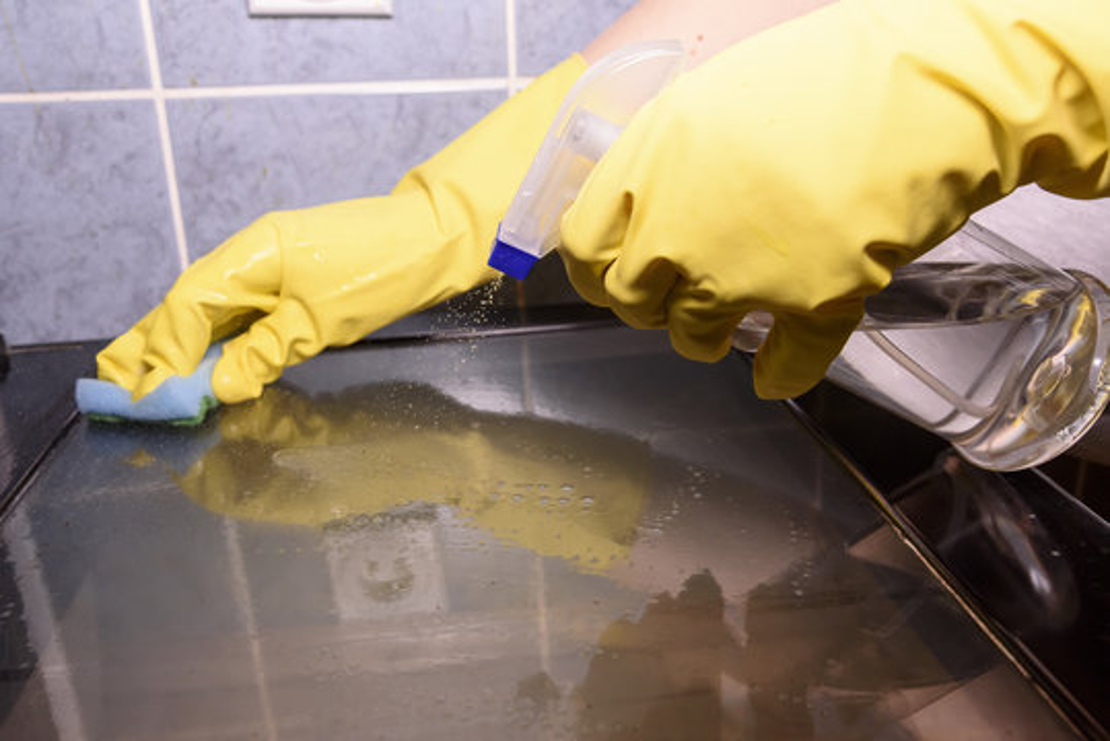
The range from the camera to the cleaning sponge @ <157, 402> is 630 mm.
